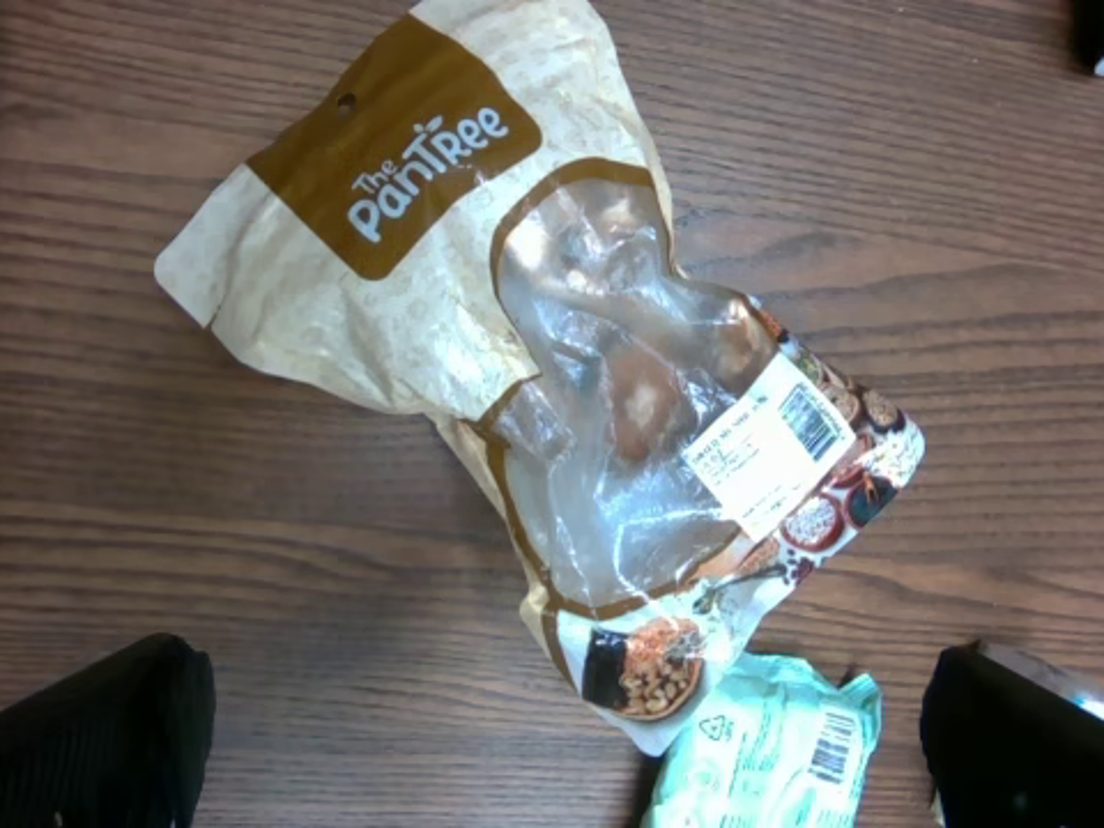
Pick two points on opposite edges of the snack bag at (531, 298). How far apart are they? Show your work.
Actual size ~ 21.0 cm
Opposite edges: (327, 99), (810, 569)
Size in the image = sqrt((810 - 327)**2 + (569 - 99)**2) = 674 px
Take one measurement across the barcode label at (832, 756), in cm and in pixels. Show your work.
Actual size ~ 2.4 cm
Opposite edges: (825, 781), (844, 715)
Size in the image = sqrt((844 - 825)**2 + (781 - 715)**2) = 69 px
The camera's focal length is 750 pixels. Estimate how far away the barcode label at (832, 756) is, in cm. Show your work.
Distance = focal length * actual size / size in the image = 750 * 2.4 / 69 = 26.1 cm
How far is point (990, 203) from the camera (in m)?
0.282
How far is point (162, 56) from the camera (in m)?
0.230
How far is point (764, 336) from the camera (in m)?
0.240
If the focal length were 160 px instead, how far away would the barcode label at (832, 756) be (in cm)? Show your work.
Distance = focal length * actual size / size in the image = 160 * 2.4 / 69 = 5.6 cm
